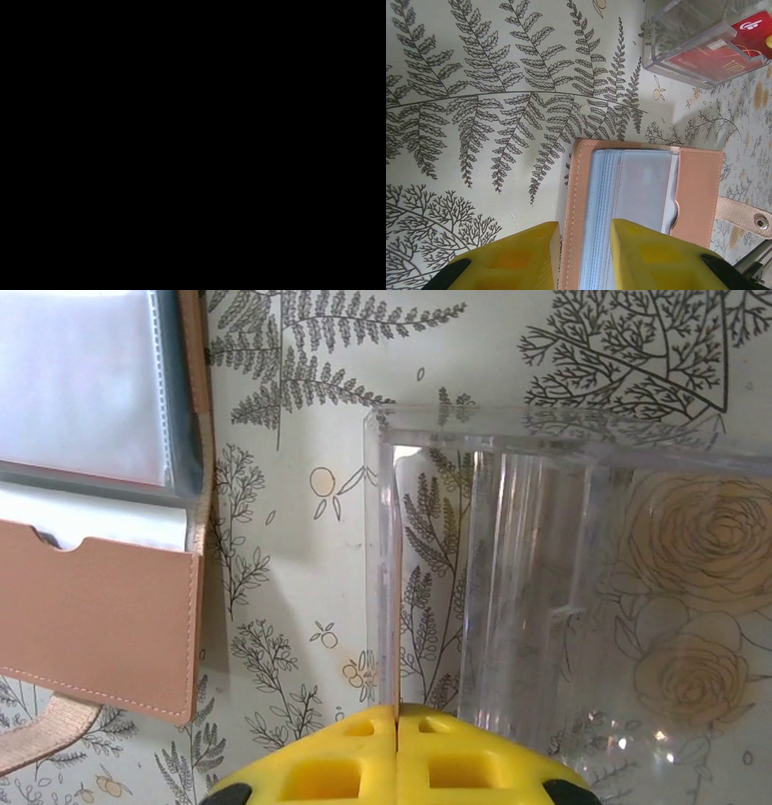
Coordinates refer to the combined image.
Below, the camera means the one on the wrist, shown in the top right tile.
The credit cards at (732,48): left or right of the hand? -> right
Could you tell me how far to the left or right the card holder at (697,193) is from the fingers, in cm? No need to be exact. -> 9 cm to the right
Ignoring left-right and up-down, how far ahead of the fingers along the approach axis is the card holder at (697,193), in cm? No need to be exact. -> 9 cm
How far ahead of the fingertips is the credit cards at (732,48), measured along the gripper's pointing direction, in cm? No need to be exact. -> 9 cm
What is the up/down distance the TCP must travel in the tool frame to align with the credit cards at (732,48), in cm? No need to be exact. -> 6 cm up
